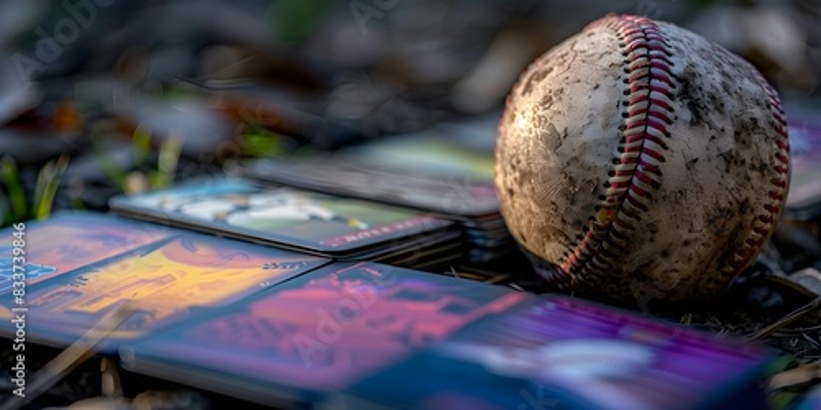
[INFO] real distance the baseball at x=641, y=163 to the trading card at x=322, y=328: 9 cm
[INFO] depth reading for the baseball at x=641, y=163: 42 cm
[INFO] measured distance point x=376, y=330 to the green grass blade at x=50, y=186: 19 cm
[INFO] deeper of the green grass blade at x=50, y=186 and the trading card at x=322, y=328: the green grass blade
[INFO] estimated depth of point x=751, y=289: 46 cm
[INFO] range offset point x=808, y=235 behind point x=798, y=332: 8 cm
